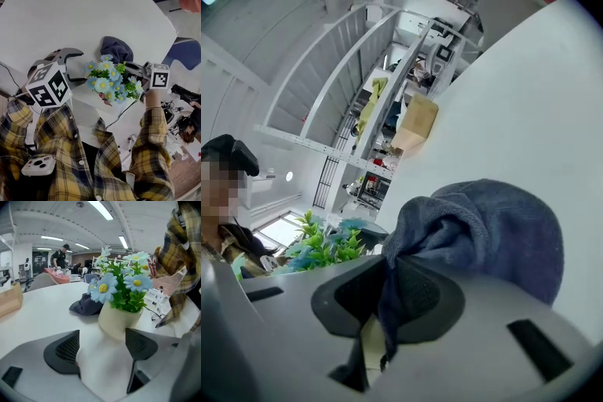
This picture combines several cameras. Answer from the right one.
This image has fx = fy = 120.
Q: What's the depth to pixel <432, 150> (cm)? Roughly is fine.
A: 26 cm
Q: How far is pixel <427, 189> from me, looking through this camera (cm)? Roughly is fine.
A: 23 cm
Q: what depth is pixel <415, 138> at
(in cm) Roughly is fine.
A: 33 cm
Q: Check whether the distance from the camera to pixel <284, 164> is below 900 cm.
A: Yep
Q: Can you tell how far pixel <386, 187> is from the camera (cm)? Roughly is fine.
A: 341 cm
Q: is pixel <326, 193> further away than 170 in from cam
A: Yep
